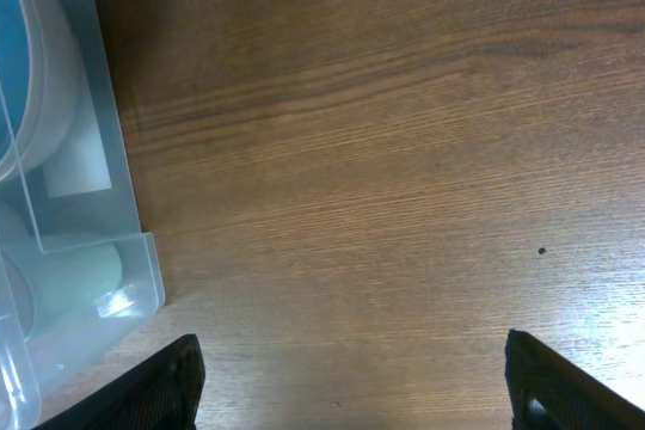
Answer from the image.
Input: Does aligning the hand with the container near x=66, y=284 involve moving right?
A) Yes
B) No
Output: B
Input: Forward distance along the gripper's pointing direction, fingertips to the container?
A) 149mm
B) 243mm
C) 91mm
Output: A
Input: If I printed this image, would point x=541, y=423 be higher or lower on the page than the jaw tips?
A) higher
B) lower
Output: B
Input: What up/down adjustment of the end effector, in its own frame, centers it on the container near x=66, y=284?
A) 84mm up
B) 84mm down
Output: B
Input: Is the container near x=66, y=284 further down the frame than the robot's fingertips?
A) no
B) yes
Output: A
